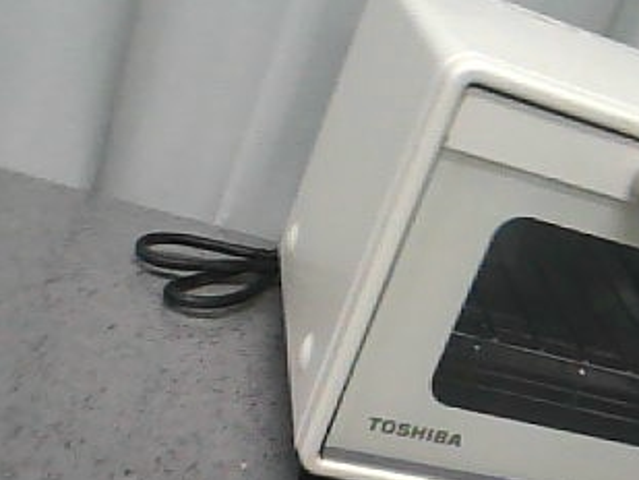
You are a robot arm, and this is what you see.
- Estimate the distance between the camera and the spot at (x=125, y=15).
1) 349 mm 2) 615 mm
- 2
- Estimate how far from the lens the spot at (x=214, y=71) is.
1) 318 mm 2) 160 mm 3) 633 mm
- 3
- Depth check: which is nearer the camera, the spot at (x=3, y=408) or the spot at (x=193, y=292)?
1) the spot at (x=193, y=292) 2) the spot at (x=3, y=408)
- 2
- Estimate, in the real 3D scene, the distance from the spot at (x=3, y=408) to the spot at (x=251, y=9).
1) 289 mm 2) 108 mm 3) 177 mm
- 1
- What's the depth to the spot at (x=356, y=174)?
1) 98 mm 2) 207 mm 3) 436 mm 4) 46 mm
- 3
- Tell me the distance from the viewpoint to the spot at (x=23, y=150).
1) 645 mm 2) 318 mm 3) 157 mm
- 1
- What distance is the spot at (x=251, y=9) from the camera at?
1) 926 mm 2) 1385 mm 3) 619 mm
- 3
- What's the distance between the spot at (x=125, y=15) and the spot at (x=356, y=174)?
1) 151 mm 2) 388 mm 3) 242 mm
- 3
